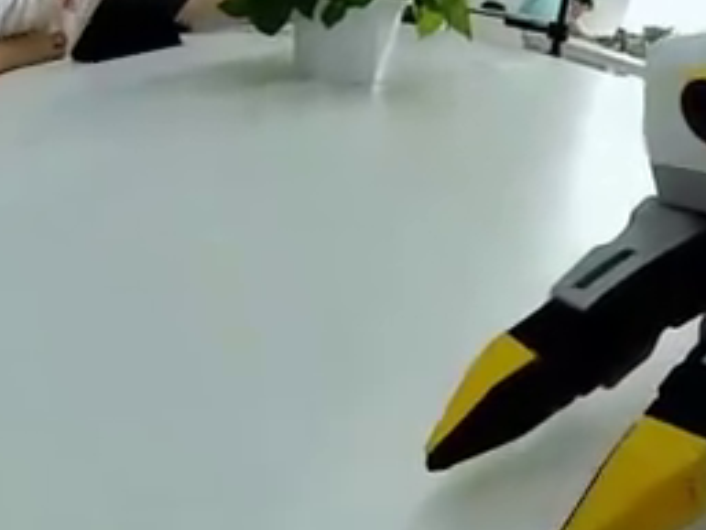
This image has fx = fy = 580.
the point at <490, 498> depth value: 0.18 m
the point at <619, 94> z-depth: 1.16 m
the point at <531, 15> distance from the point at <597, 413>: 1.94 m
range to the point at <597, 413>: 0.22 m
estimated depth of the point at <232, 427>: 0.20 m
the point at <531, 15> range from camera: 1.83 m
